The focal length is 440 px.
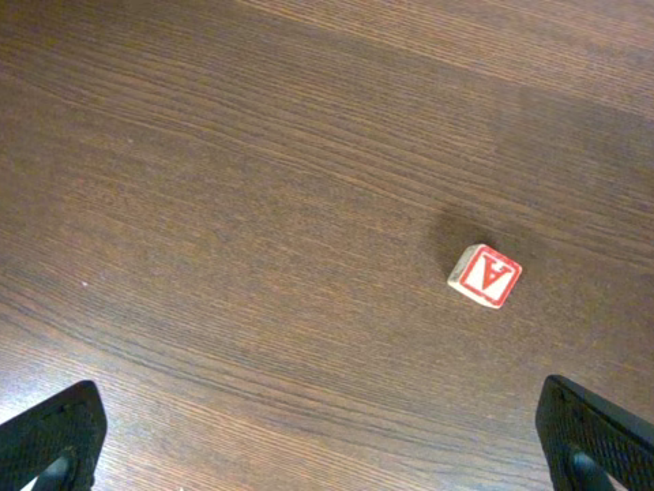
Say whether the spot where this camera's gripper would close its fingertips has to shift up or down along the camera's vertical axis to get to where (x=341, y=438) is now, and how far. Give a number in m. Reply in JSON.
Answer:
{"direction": "down", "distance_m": 0.097}

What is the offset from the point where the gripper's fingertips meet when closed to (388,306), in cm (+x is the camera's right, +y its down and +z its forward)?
(4.4, 0.7, 20.8)

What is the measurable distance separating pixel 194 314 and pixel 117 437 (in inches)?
3.98

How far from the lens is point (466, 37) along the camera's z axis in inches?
12.36

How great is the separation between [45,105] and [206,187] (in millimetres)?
139

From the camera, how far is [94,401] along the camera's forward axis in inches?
3.56

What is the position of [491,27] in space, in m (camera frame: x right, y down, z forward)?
(0.117, -0.154, 0.314)

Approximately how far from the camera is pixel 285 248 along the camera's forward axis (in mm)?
310

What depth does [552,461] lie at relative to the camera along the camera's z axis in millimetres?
89

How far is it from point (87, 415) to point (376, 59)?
0.967 feet

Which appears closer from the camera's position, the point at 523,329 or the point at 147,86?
the point at 523,329

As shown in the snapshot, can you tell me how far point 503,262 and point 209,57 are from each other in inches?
9.81

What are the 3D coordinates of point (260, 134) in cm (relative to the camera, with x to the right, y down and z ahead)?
(-4.7, -7.9, 31.6)

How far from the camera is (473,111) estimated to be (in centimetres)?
31.0

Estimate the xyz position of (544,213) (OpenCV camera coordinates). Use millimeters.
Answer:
(149, -22, 303)

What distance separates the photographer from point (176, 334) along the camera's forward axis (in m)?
0.309

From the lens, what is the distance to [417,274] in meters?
0.304

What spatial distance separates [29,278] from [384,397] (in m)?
0.267

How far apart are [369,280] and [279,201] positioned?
0.274 feet

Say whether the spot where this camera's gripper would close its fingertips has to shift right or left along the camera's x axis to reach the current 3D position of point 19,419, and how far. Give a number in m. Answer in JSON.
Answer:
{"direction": "left", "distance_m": 0.050}

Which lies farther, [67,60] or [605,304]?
[67,60]

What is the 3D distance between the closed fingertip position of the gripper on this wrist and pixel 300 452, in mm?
231

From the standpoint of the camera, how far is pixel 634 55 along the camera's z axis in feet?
1.008

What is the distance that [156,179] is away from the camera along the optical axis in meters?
0.317
